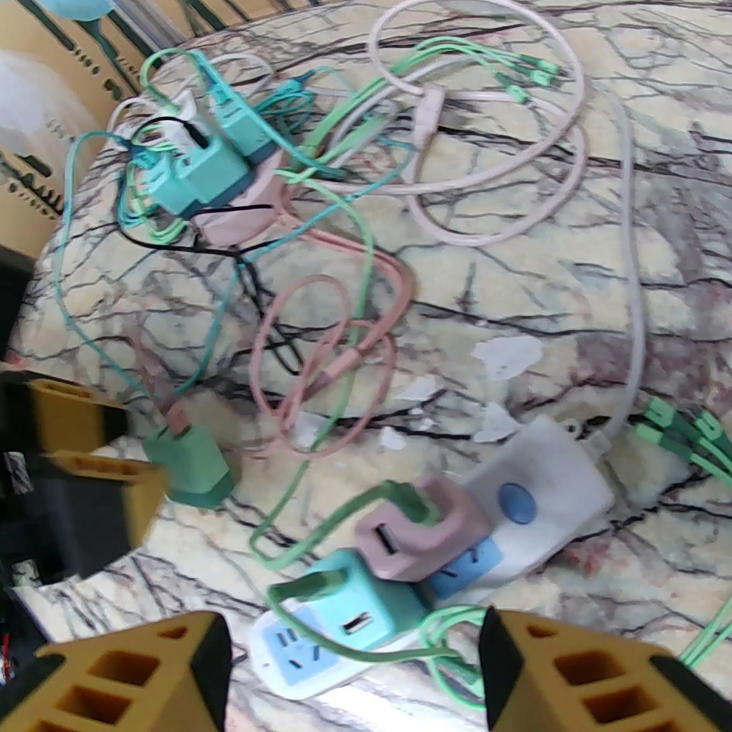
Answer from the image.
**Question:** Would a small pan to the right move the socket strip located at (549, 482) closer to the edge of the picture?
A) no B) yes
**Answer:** A

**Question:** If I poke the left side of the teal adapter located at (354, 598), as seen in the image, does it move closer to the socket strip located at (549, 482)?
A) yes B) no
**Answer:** A

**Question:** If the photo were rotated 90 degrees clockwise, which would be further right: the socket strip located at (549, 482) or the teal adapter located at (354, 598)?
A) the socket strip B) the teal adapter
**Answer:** A

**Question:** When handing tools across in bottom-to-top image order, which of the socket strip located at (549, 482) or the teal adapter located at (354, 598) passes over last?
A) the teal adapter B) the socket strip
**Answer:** B

